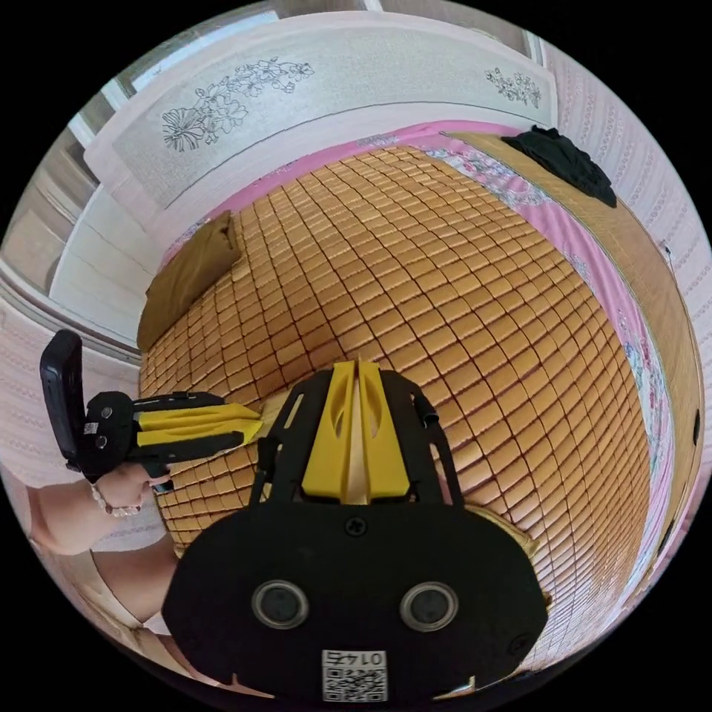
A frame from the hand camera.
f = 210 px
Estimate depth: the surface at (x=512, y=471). 6.4 in
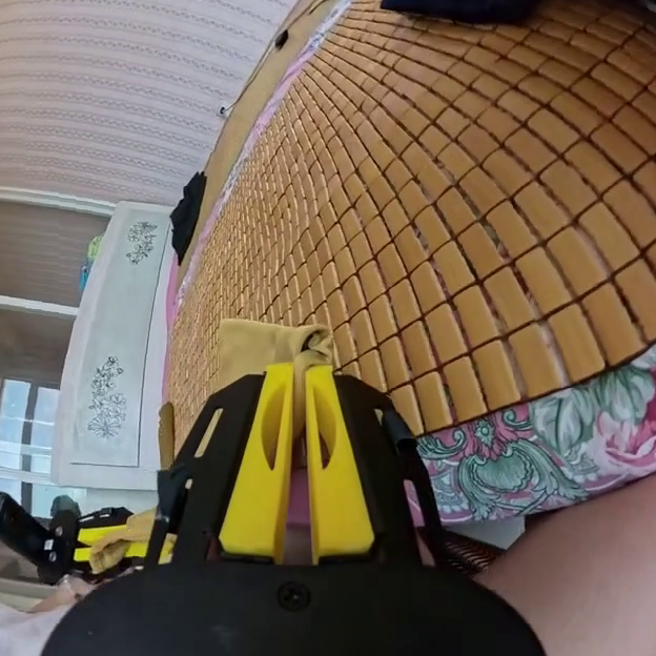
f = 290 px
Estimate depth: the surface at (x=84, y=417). 40.1 in
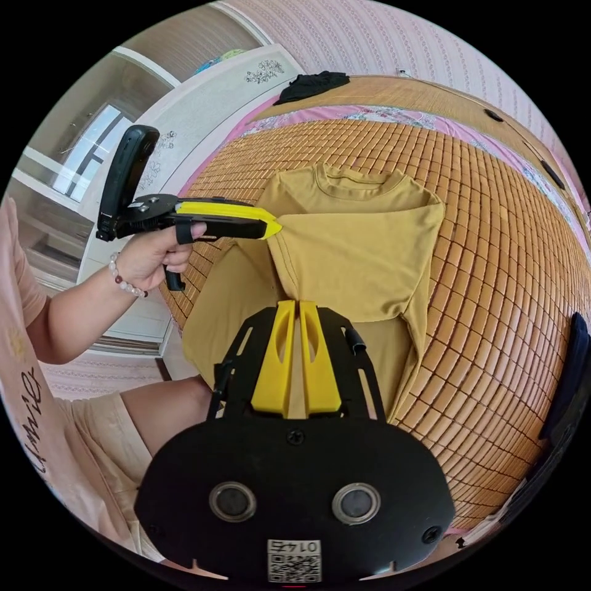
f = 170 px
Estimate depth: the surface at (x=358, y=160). 11.9 in
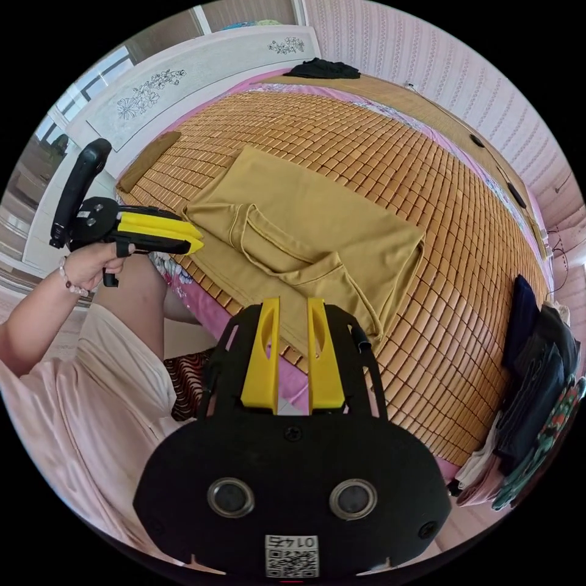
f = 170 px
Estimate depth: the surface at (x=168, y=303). 15.4 in
